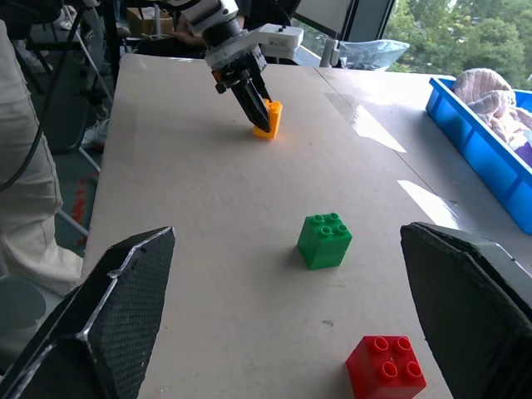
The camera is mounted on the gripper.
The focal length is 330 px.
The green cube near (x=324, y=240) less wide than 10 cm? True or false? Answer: true
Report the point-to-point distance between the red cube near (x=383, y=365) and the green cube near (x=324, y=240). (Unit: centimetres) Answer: 10
